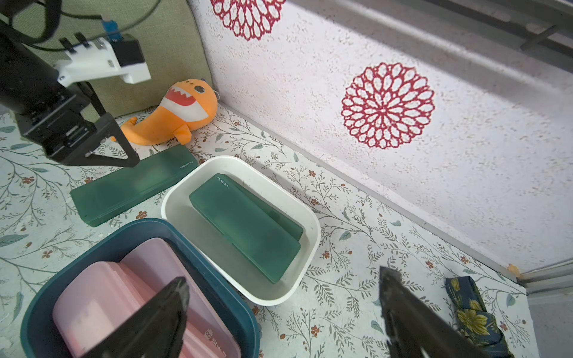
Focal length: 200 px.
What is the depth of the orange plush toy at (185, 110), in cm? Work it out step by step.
Physical size: about 19.4 cm
Endpoints: (141, 145), (212, 89)
Apparent size = sqrt((212 - 141)^2 + (145 - 89)^2) = 90 px
Depth = focal length * physical size / apparent size = 200 * 19.4 / 90 = 43.1 cm
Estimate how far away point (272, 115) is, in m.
0.561
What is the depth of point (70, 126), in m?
0.219
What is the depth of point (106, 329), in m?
0.228
